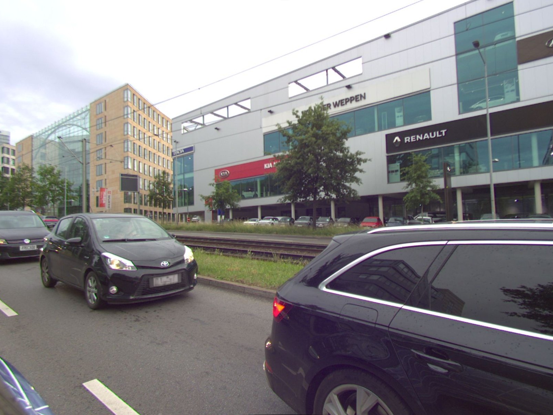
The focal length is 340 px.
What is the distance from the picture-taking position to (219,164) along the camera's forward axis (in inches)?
2125

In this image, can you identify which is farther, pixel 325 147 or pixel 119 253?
pixel 325 147

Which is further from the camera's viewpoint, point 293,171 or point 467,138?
point 467,138

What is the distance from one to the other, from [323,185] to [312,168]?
1710mm

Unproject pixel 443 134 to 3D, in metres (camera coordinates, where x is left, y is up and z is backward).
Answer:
(-15.92, 6.72, -32.25)

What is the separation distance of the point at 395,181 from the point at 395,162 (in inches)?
107

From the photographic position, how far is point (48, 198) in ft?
227

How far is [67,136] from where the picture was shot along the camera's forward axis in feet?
81.9

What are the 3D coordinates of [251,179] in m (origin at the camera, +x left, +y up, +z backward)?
(3.59, 3.89, -49.21)

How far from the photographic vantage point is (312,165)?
27804 mm

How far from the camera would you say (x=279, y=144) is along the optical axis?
30.3m

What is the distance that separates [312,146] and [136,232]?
2104 centimetres

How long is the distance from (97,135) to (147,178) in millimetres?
14443

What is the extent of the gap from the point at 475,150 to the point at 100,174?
7450 centimetres

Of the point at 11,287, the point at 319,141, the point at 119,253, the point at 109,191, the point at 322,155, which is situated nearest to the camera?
the point at 119,253

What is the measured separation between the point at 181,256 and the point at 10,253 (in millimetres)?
7828

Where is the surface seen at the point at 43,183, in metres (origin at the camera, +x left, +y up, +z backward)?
(44.23, 4.51, -66.92)

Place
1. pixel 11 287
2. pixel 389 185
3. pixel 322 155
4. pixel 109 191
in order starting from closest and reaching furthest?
pixel 11 287 < pixel 322 155 < pixel 389 185 < pixel 109 191

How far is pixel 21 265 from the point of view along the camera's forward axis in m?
10.5

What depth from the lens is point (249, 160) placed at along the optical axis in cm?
4954

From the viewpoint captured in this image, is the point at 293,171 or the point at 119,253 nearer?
the point at 119,253

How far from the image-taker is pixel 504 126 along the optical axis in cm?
2915

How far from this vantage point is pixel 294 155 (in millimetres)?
33103
